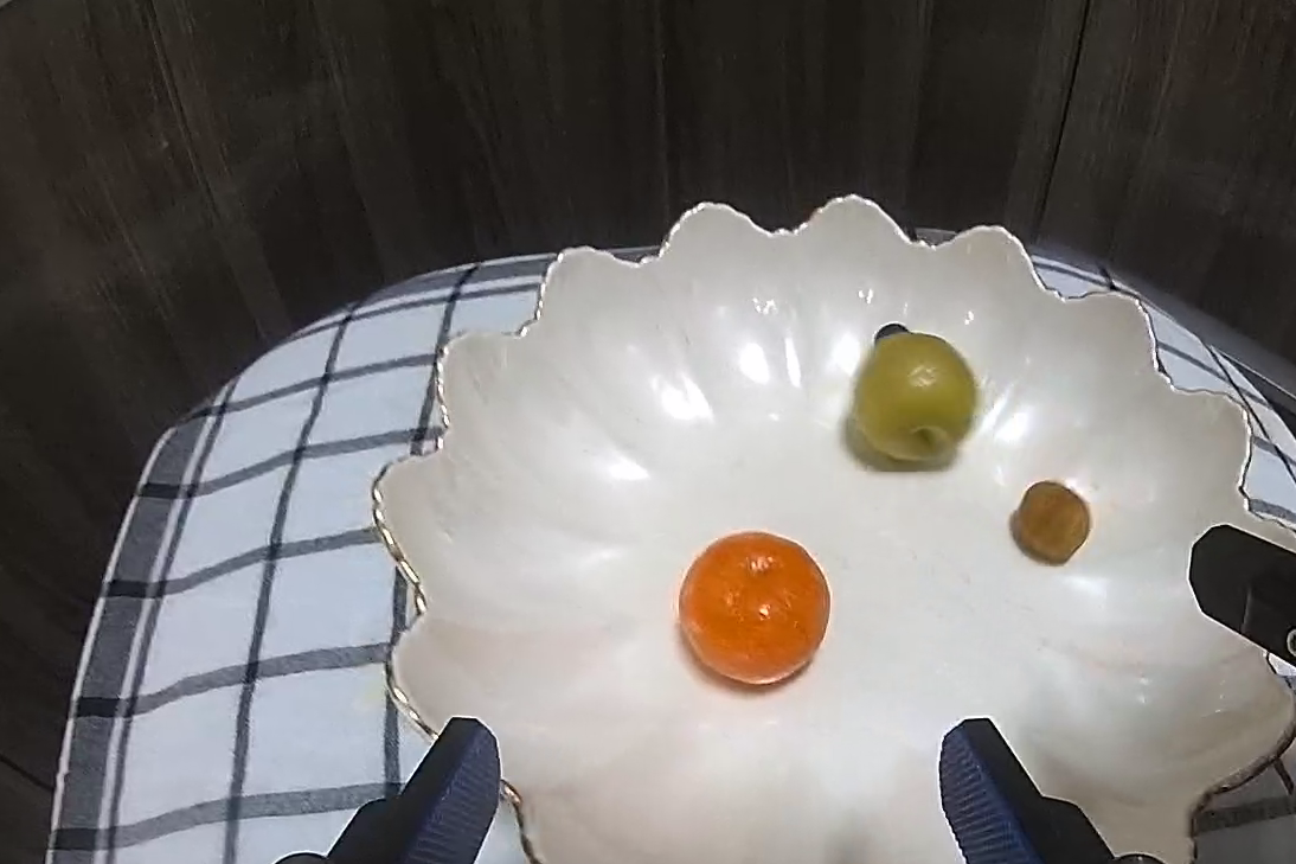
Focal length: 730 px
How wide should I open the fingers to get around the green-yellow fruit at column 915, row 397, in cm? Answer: 4.4 centimetres
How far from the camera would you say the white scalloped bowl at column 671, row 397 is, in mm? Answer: 284 millimetres
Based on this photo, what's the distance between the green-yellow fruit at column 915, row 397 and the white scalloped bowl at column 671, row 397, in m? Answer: 0.096 metres
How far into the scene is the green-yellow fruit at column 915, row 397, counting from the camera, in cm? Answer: 24.5 centimetres
